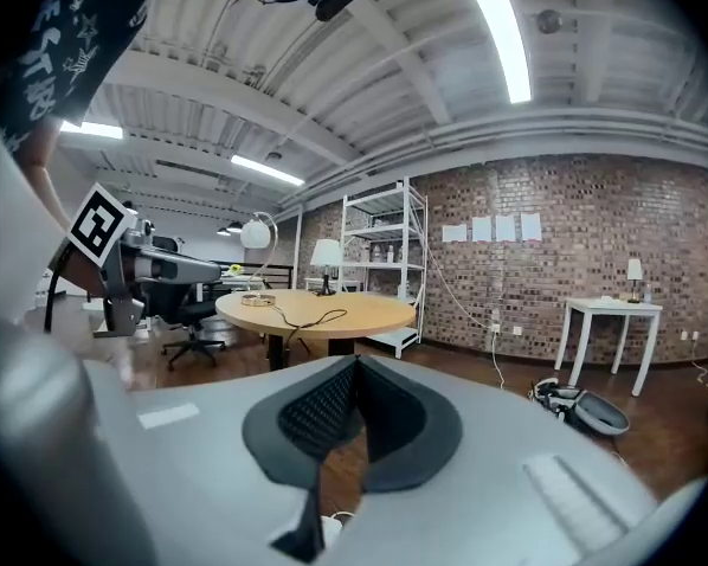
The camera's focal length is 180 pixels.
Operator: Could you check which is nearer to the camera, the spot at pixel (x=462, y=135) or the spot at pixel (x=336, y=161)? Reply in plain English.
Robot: The spot at pixel (x=462, y=135) is nearer the lens.
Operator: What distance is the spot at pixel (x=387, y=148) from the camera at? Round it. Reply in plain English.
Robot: Maybe 174 cm.
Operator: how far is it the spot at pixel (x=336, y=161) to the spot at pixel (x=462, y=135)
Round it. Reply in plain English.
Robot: I get 160 cm.
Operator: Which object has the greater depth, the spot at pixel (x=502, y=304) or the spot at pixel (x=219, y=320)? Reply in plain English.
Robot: The spot at pixel (x=219, y=320) is the more distant one.
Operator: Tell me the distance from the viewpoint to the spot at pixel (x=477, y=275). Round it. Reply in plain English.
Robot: Close to 160 cm.
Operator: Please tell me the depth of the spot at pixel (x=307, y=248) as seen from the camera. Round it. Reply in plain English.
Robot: I'd say 352 cm.
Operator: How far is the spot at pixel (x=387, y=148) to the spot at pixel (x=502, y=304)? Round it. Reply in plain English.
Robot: I get 211 cm.
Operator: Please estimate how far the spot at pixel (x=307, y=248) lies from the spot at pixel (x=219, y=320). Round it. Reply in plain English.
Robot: About 203 cm apart.
